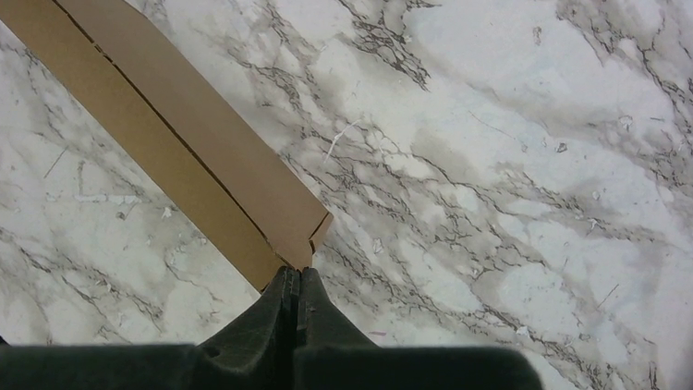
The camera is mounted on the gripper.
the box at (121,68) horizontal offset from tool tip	Left by 2.9 inches
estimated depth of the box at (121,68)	6.4 inches
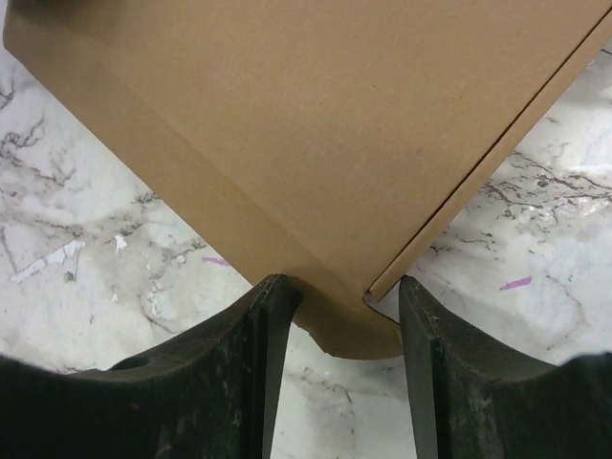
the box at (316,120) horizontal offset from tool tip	Left by 0.3 inches
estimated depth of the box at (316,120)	5.7 inches
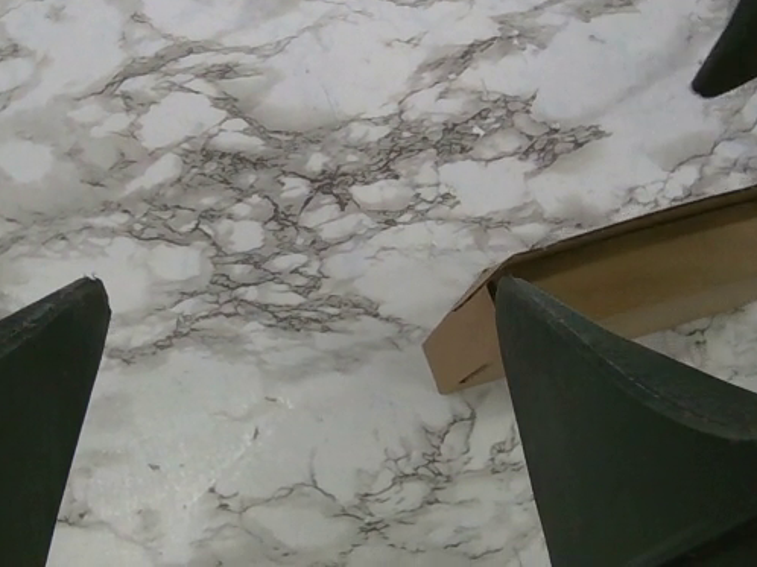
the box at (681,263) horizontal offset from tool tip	Right by 5.9 inches
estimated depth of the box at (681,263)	10.4 inches
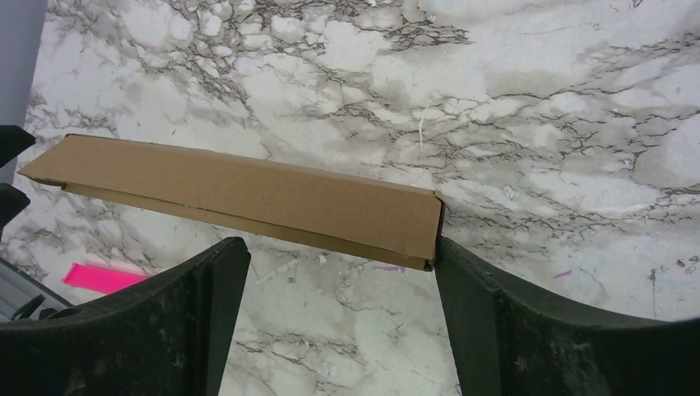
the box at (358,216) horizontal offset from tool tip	Right by 0.3 inches
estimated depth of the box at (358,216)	5.5 inches
